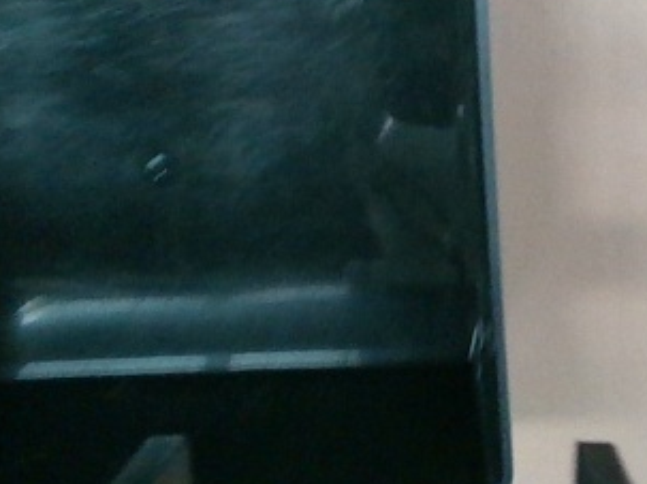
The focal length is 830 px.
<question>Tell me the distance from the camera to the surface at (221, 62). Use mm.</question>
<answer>365</answer>
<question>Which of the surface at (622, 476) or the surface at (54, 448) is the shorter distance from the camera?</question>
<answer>surface at (622, 476)</answer>
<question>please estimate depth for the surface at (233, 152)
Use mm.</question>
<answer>381</answer>
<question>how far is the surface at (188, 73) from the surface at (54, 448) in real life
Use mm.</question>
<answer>170</answer>
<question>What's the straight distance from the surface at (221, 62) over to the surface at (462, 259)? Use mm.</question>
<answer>138</answer>
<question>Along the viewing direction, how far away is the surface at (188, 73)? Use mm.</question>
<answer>370</answer>
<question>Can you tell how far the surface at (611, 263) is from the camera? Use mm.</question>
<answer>361</answer>
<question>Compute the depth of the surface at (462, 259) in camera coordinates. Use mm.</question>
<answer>372</answer>
